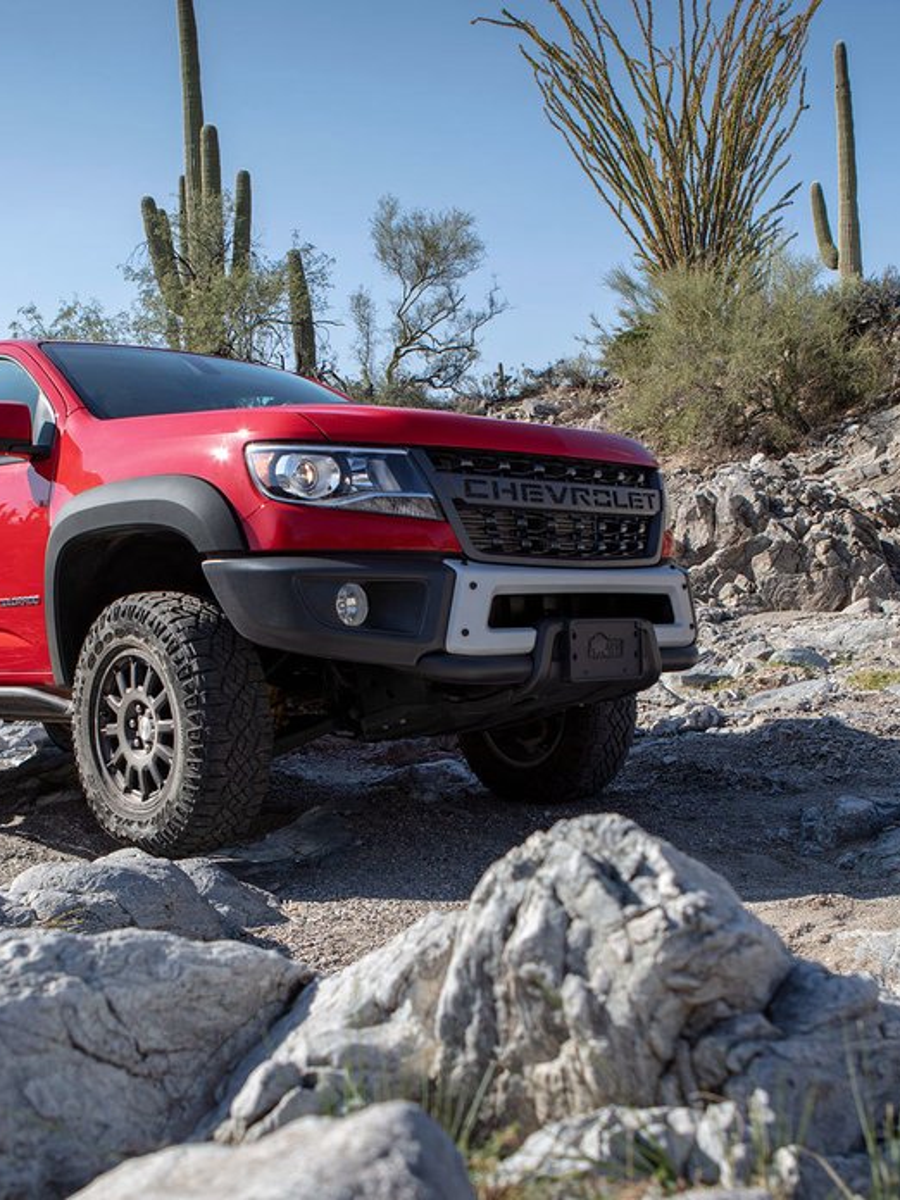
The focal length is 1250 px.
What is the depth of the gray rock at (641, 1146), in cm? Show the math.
Edges: (497, 1163), (754, 1163)
True size ~ 34.0 cm
Apparent size = 754 - 497 = 257 px
Distance from the camera = focal length * true size / apparent size = 1250 * 34.0 / 257 = 165.4 cm
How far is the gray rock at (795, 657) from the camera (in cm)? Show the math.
Edges: (771, 653), (830, 662)
True size ~ 36.0 cm
Apparent size = sqrt((830 - 771)**2 + (662 - 653)**2) = 60 px
Distance from the camera = focal length * true size / apparent size = 1250 * 36.0 / 60 = 750.0 cm
